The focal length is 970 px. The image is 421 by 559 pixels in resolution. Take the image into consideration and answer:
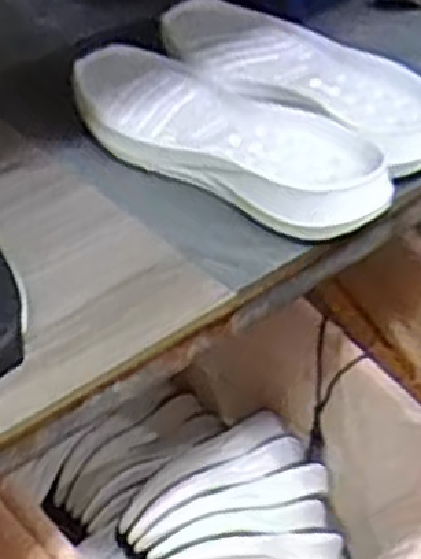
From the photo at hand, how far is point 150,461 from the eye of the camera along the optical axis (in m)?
1.381

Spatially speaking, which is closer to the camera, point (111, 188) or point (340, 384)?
point (111, 188)

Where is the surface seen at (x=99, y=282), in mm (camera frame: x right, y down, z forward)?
(-75, 3, 653)

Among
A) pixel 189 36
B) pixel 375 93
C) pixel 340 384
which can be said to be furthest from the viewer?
pixel 340 384

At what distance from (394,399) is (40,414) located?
2.182 feet

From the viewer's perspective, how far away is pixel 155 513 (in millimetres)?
1202

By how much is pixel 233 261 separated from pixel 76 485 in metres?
0.744

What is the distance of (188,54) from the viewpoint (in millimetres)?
839

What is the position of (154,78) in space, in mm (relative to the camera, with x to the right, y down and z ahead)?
(-47, -159, 814)

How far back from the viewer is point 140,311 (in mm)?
629

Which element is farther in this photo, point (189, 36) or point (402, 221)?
point (189, 36)

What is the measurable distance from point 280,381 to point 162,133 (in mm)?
594

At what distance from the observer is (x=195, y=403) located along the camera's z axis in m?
1.491

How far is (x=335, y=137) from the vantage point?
0.734m

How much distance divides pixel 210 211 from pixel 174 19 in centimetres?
22.5

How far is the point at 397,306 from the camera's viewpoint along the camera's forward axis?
127.4 centimetres

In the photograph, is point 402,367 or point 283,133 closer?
point 283,133

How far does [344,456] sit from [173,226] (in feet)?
2.163

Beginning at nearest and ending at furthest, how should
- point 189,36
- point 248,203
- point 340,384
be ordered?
point 248,203 < point 189,36 < point 340,384

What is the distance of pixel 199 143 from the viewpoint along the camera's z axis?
2.423 ft

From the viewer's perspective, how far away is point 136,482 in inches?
53.49

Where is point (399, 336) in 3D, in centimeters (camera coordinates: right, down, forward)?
(24.7, 7.6, 129.1)

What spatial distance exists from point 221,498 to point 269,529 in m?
0.074
